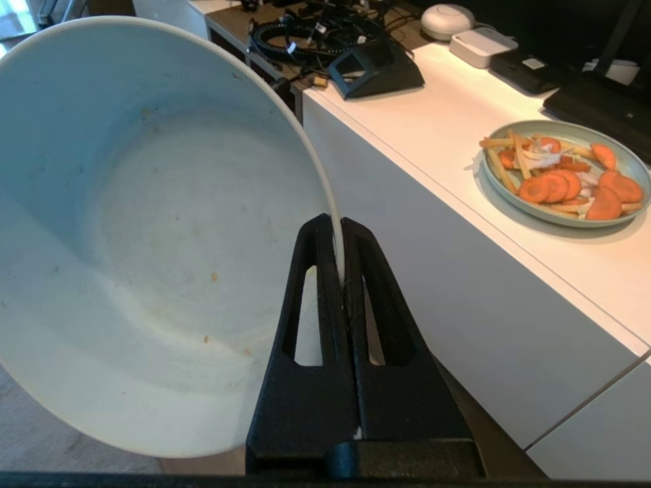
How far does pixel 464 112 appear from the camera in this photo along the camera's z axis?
68.9 centimetres

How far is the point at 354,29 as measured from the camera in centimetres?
80.7

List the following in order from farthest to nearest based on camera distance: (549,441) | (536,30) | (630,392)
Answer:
(536,30)
(549,441)
(630,392)

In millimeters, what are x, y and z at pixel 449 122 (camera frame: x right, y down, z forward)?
(186, -184, 670)

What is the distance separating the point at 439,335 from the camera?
0.71m

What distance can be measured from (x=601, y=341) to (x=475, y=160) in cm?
28.0

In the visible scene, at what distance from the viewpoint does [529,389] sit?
22.90 inches

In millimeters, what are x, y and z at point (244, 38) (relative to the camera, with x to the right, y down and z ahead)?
(-160, -400, 840)

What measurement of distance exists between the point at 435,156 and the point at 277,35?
17.41 inches

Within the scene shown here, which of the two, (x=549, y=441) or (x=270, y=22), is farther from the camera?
(x=270, y=22)

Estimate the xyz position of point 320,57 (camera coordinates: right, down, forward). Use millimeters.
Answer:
(-11, -323, 753)

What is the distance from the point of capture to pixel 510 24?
0.84 m

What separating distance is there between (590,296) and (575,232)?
94mm

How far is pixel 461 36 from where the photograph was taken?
2.675 feet

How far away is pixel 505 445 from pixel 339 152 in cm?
57.6

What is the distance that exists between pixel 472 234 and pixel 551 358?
0.17 meters

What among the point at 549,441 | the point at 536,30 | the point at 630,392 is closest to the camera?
the point at 630,392

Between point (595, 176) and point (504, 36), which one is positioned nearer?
point (595, 176)

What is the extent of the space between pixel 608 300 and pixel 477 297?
0.16 meters

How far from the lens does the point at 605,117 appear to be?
65.8cm

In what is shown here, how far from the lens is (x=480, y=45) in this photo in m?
0.80

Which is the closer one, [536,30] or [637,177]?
[637,177]

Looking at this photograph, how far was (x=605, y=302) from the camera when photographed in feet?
1.51
